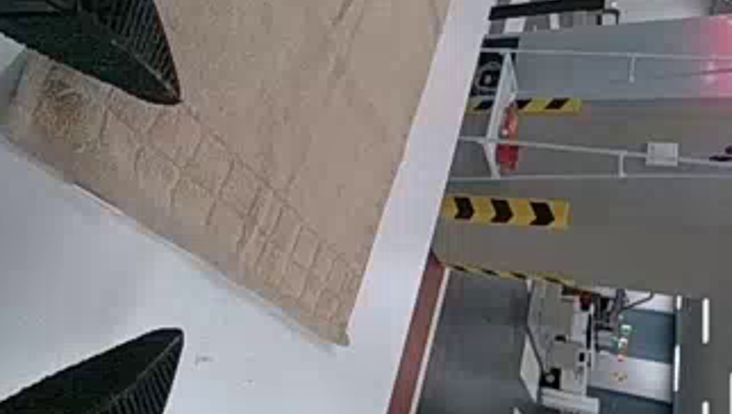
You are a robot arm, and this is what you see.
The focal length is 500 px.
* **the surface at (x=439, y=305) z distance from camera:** 3.29 m
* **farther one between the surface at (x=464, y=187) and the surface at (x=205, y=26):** the surface at (x=464, y=187)
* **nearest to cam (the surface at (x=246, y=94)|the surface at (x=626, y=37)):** the surface at (x=246, y=94)
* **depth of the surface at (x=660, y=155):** 2.16 m
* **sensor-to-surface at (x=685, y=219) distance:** 2.00 m
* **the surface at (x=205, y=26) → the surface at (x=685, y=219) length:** 2.21 m
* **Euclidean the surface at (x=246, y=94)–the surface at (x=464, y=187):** 2.22 m
